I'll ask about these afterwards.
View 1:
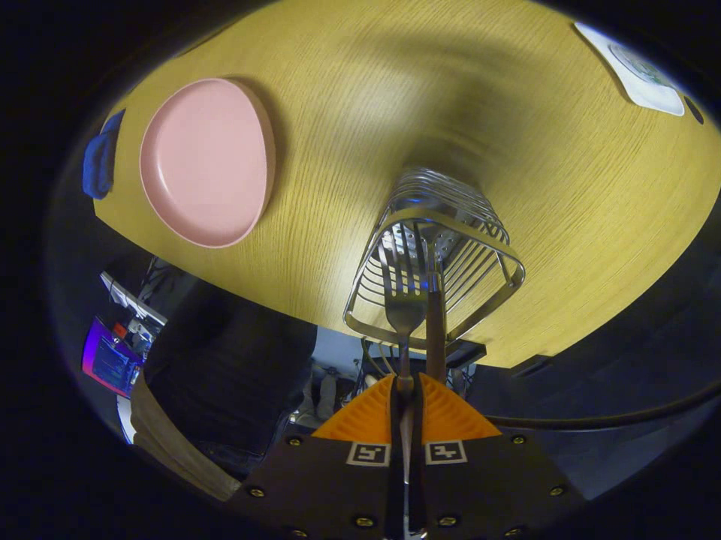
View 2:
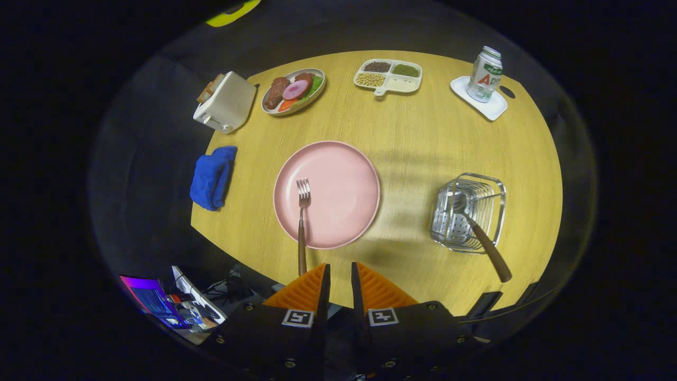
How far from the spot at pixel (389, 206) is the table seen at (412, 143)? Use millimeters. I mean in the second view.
Roughly 137 millimeters.
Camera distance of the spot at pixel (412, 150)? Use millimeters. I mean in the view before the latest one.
Roughly 157 millimeters.
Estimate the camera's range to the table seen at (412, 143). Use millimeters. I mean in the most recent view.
Roughly 279 millimeters.
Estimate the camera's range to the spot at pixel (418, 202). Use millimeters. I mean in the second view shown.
Roughly 262 millimeters.
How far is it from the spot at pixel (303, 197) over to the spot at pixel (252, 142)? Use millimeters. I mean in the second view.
Roughly 260 millimeters.
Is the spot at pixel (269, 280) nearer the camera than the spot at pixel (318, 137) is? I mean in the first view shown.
No.
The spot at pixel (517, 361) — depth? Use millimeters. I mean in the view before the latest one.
Roughly 335 millimeters.
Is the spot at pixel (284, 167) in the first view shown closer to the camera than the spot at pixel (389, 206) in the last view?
Yes.
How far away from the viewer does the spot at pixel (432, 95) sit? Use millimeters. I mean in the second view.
Roughly 276 millimeters.
